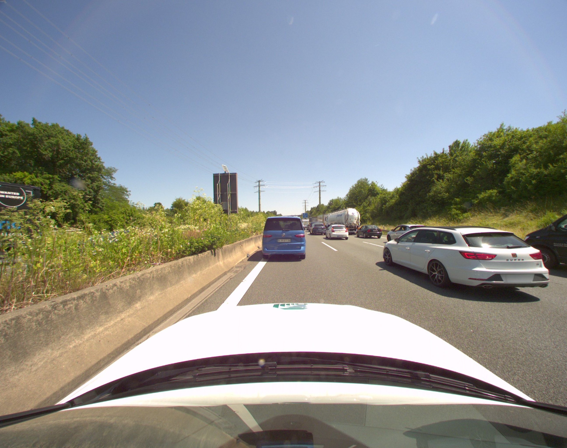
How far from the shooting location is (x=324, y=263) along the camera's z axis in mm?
8012

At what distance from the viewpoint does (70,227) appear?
2478 mm

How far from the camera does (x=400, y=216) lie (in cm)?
3785

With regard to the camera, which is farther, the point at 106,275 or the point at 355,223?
the point at 355,223

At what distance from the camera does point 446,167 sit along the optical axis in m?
32.3

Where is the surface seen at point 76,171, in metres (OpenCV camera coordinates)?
(-41.24, -9.95, 41.45)

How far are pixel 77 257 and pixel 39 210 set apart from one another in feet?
2.41

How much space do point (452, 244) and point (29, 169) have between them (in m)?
52.8

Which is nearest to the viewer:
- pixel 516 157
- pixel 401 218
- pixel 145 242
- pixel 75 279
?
pixel 75 279

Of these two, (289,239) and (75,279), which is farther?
(289,239)

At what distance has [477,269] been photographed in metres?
4.14

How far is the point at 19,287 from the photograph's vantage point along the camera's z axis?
7.46 ft

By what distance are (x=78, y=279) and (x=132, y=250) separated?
5.00 feet

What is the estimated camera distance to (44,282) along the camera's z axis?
2.34 metres

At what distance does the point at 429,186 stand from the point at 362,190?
100ft

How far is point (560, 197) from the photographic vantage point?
17.0 m

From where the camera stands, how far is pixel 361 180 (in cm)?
6954

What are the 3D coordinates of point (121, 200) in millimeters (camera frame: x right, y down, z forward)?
(-44256, -5823, 56716)

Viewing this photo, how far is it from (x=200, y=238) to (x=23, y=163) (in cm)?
5183

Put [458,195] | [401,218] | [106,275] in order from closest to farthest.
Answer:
[106,275] < [458,195] < [401,218]

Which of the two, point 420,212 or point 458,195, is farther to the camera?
point 420,212

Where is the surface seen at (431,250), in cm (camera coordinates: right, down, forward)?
(357, 69, 526)

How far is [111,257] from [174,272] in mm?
1060
